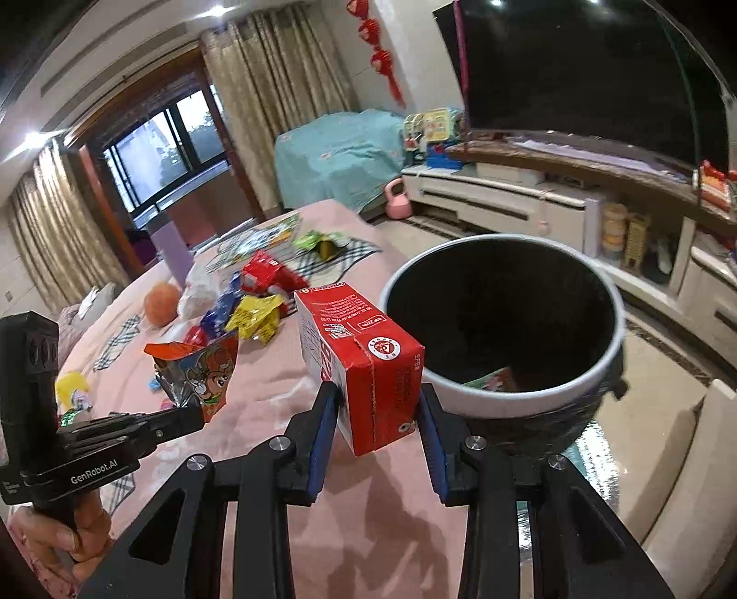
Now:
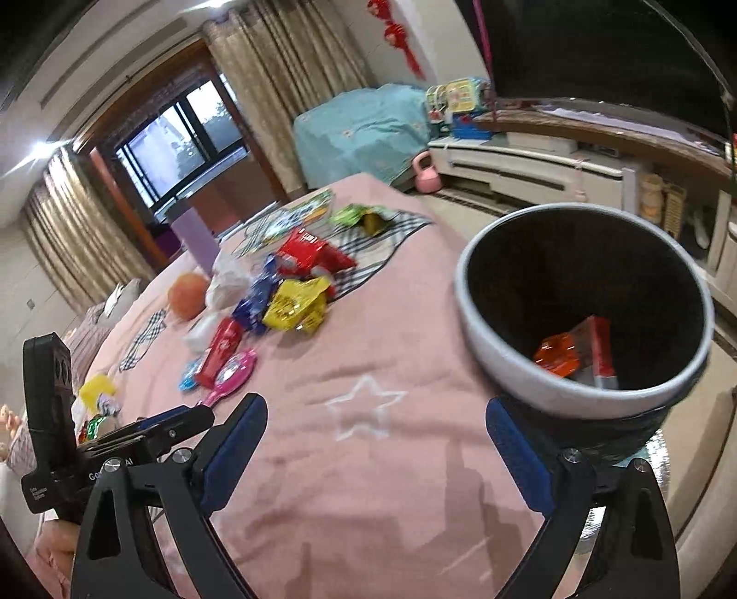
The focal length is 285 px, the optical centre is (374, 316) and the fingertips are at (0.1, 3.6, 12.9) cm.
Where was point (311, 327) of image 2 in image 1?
[265, 337]
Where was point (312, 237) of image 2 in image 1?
[272, 259]
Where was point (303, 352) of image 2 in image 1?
[257, 358]
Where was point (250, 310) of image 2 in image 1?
[215, 320]
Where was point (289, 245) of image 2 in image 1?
[251, 266]
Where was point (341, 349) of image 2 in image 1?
[287, 356]
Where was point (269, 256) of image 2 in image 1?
[235, 273]
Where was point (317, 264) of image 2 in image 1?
[273, 283]
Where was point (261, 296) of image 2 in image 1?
[225, 309]
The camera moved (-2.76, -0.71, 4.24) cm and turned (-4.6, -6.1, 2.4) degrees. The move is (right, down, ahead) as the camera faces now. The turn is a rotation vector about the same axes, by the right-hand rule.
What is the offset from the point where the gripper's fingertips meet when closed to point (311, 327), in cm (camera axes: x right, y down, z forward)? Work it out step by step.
In image 1: (265, 337)
Lens distortion: too large to triangulate
Estimated depth ≈ 26.7 cm
Right of the camera = (x - centre x) * depth / focal length = (311 - 374) * 26.7 / 285 = -5.9 cm
Down from the camera = (y - centre y) * depth / focal length = (327 - 316) * 26.7 / 285 = 1.0 cm
Offset = (right, down, depth) - fingertips = (-5.9, 1.0, 26.7) - (0.1, 3.6, 12.9) = (-6.0, -2.6, 13.8) cm
Between the fingers? no
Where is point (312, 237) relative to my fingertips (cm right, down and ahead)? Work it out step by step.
In image 1: (272, 259)
Lens distortion: too large to triangulate
Estimated depth ≈ 28.6 cm
Right of the camera ≈ -6.5 cm
Down from the camera ≈ -8.4 cm
Offset = (right, down, depth) - fingertips = (-6.5, -8.4, 28.6) - (0.1, 3.6, 12.9) = (-6.6, -12.0, 15.7) cm
Between the fingers? no
